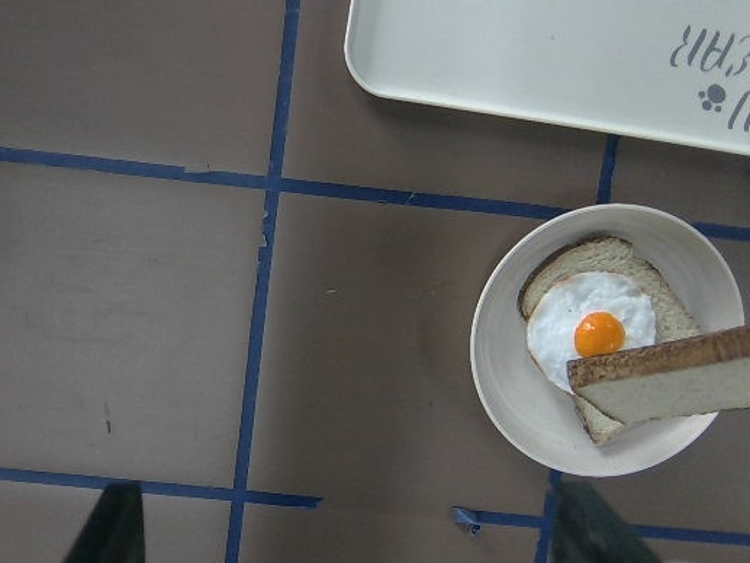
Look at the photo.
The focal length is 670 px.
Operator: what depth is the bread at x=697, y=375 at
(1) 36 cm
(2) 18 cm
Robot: (1) 36 cm
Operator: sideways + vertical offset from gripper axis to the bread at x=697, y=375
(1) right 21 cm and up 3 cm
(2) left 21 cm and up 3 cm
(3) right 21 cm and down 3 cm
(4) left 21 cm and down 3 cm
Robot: (3) right 21 cm and down 3 cm
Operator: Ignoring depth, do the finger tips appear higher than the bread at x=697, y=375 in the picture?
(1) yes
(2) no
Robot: (2) no
